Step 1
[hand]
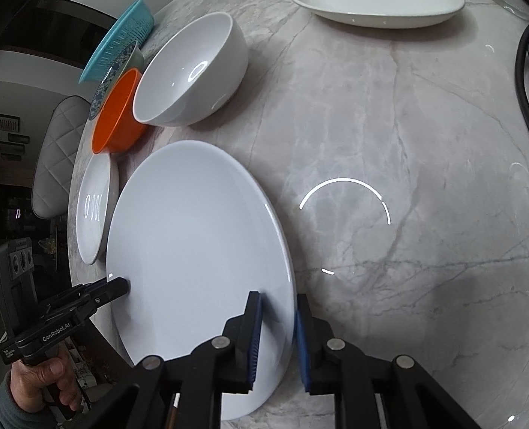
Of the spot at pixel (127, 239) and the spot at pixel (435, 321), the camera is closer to the spot at pixel (435, 321).
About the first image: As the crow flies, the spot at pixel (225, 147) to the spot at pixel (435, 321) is eighteen centimetres.
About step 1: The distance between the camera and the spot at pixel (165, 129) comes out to twenty-two centimetres.
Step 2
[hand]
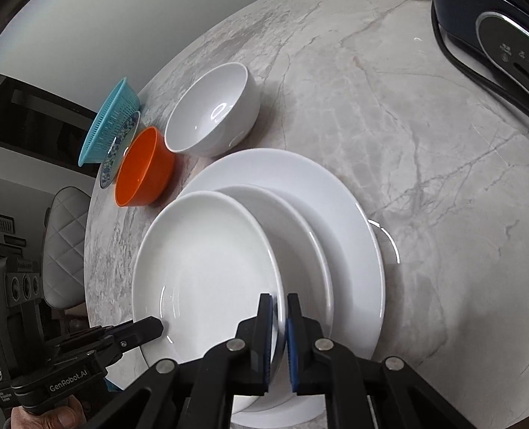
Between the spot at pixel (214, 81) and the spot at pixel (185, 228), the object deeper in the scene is the spot at pixel (214, 81).
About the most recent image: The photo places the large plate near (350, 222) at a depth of thirteen centimetres.
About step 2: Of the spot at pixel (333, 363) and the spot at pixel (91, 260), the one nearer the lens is the spot at pixel (333, 363).
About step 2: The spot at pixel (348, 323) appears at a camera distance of eleven centimetres.
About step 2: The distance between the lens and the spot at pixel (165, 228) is seventeen centimetres.
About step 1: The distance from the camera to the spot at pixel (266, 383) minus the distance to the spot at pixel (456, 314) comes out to three centimetres.
